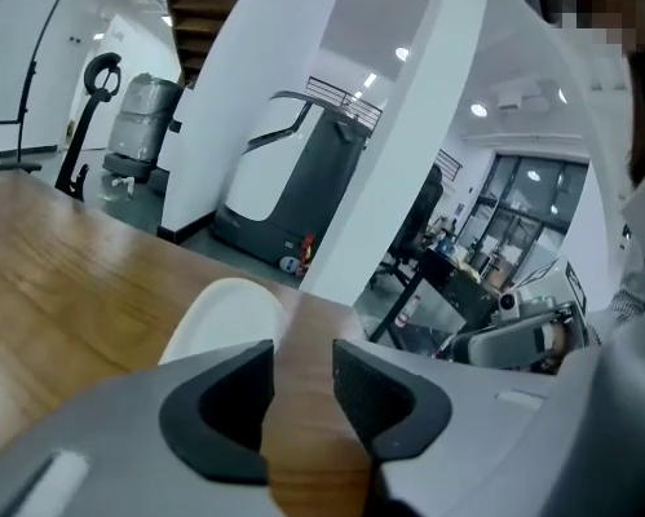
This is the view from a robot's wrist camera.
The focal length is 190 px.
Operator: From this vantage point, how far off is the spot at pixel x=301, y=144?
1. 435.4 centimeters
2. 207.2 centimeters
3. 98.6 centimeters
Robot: 3
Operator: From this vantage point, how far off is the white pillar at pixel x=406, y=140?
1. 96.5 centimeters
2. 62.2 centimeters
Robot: 2
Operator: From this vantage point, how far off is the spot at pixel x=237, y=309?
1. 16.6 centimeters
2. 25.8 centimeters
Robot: 1
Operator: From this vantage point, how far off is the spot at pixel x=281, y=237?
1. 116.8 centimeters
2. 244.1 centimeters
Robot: 1
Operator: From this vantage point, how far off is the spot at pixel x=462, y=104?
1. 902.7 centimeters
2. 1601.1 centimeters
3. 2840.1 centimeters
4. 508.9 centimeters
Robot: 4
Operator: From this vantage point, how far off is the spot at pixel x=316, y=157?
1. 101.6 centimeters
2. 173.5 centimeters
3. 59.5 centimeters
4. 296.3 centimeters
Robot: 1
